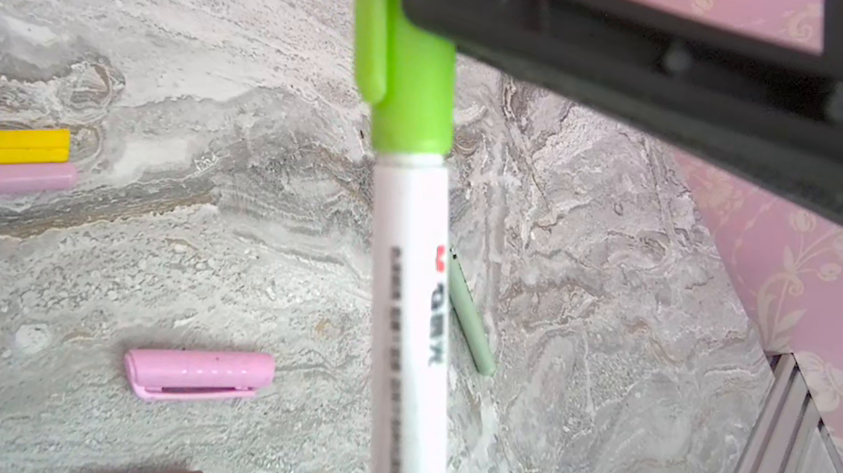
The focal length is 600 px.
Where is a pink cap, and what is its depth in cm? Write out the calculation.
Position in the image: (198, 375)
Edge pixels: (126, 374), (273, 377)
Size in the image = √((273 - 126)² + (377 - 374)²) = 147 px
Physical size ≈ 5.7 cm
Distance = focal length × physical size / size in the image = 600 × 5.7 / 147 = 23.3 cm
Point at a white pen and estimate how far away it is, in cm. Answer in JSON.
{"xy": [405, 308], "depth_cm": 7.6}
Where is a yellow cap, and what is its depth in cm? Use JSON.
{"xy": [4, 144], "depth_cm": 21.8}
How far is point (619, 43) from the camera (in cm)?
6.7
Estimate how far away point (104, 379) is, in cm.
22.3
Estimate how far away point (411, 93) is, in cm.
7.4
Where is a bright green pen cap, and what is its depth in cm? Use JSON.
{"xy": [403, 31], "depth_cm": 7.4}
